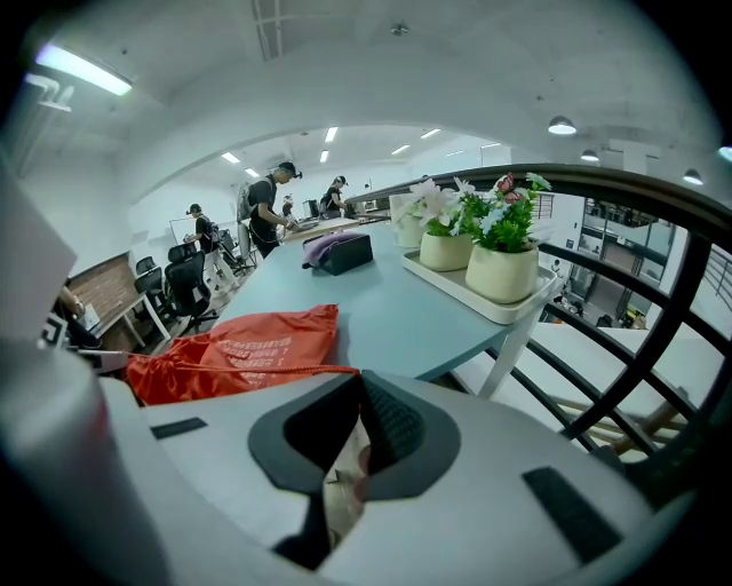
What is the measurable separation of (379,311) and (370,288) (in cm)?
8.6

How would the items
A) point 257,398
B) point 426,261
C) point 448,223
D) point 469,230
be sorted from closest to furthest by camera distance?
point 257,398, point 469,230, point 448,223, point 426,261

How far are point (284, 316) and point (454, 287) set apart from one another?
29.3 cm

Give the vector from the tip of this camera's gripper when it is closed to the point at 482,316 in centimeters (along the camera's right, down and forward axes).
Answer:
(18.9, -0.9, 12.7)

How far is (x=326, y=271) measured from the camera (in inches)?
20.03

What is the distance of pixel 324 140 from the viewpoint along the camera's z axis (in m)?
3.655

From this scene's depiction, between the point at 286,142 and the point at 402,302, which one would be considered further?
the point at 286,142

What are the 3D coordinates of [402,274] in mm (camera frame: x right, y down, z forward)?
(92, -34, 412)

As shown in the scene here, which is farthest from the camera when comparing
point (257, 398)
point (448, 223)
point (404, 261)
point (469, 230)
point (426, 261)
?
point (404, 261)

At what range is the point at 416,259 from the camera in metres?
0.430

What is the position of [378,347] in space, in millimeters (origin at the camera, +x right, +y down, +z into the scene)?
(19, 81, 226)

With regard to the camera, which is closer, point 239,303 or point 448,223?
point 448,223

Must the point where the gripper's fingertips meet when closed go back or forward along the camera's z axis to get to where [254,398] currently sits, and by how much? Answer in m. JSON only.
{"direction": "back", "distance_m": 0.043}

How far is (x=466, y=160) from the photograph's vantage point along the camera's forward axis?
3.754 meters

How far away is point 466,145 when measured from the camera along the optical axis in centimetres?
354.4

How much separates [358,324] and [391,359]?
0.089m

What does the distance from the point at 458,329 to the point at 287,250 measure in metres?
0.965

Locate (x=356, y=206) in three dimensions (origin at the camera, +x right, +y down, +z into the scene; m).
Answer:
(-0.114, -1.193, 2.378)

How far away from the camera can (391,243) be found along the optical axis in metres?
0.668

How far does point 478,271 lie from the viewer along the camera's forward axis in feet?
0.784

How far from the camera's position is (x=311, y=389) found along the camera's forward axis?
0.078m

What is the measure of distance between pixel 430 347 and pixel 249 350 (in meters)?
0.246

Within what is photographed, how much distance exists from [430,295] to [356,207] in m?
2.408

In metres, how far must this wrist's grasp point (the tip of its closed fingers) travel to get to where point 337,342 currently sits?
0.145

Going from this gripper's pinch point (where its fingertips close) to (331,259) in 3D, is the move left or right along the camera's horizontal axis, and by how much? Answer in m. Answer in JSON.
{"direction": "left", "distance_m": 0.081}

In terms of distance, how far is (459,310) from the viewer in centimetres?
25.8

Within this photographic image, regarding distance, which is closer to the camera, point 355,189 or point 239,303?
point 239,303
